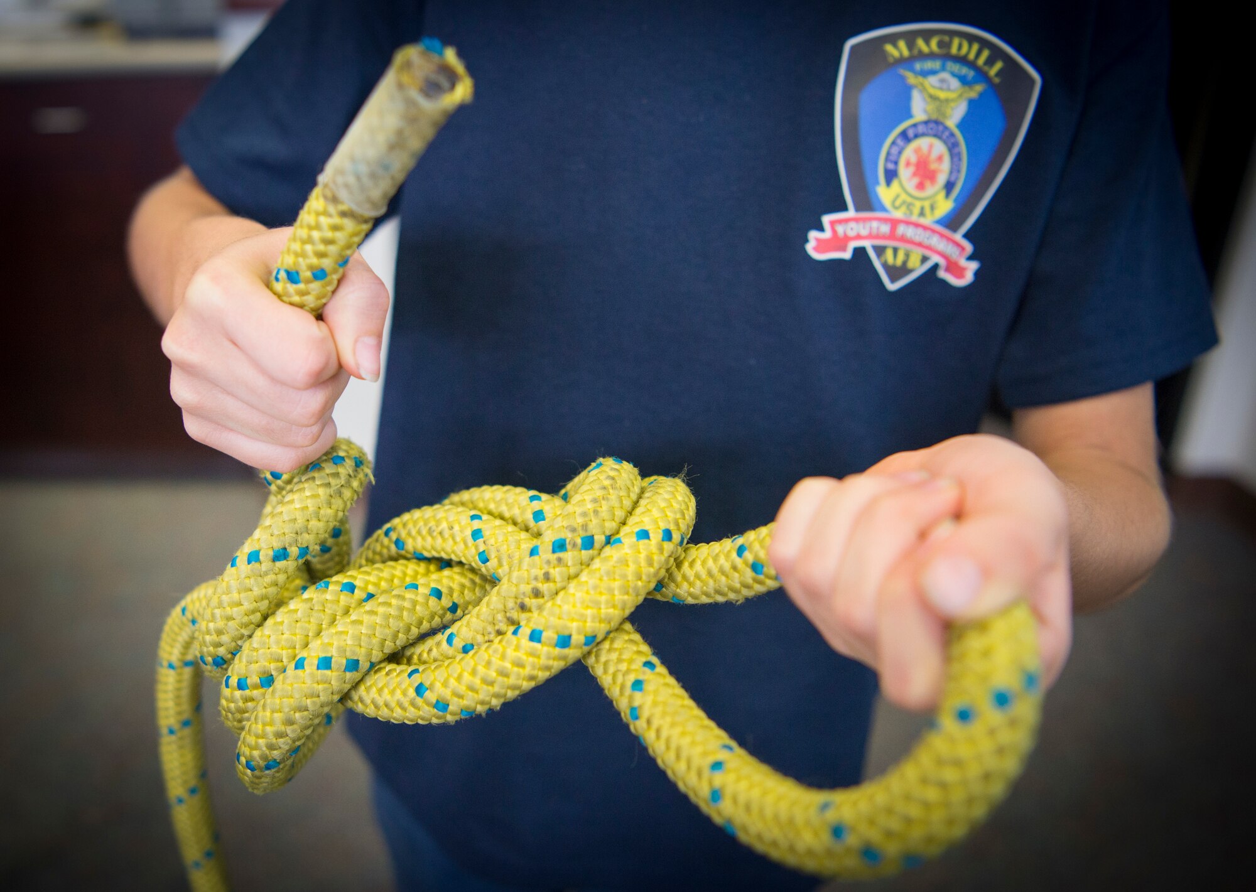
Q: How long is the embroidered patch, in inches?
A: 4.3 in
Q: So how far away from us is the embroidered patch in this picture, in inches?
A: 16.1 in
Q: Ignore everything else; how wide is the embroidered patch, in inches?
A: 2.9 in
